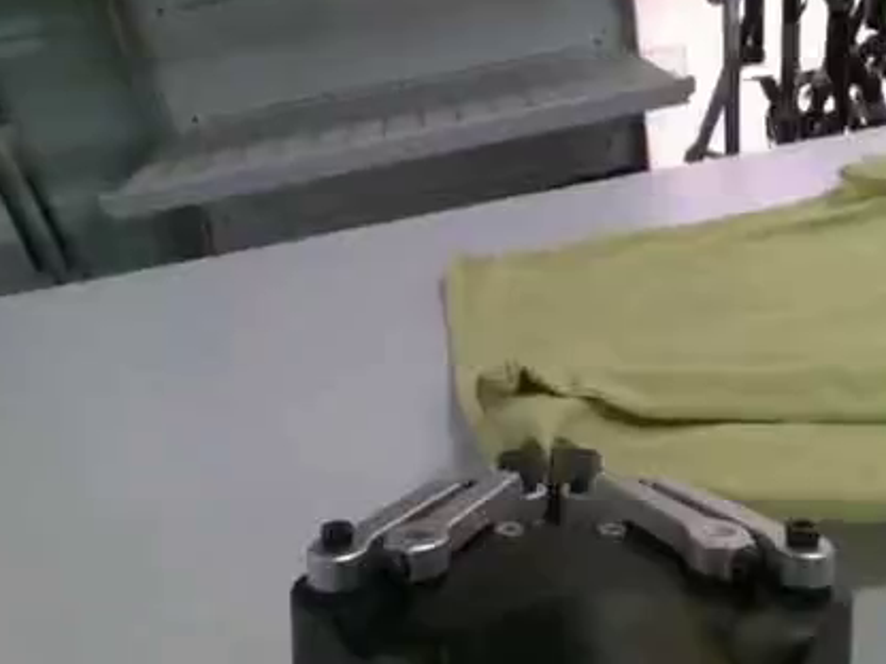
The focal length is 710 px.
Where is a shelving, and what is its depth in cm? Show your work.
Location: (297, 143)
Opposite edges: (130, 179), (662, 68)
Span in the image = sqrt((662 - 130)^2 + (179 - 68)^2) = 543 px
Real span ≈ 87.2 cm
Depth = focal length * real span / span in the image = 710 * 87.2 / 543 = 114.0 cm
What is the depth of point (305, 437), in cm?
33.3
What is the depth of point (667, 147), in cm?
153.2
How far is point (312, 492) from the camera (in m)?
0.299
